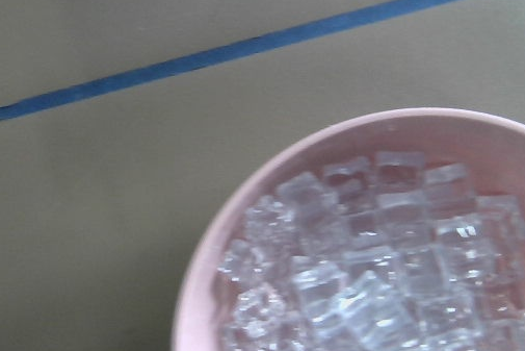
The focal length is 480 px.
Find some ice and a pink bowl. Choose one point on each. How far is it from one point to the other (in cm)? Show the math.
Ice: pixel (398, 168), depth ≈ 24.4 cm
Pink bowl: pixel (500, 149), depth ≈ 20.9 cm
Offset across the image ≈ 3.2 cm
Depth offset = 24.4 − 20.9 = 3.5 cm
Total distance = √(offset across the image² + depth offset²) = √(3.2² + 3.5²) = 4.7 cm
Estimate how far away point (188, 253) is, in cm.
30.3
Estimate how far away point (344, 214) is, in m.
0.244
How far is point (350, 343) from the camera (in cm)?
24.0
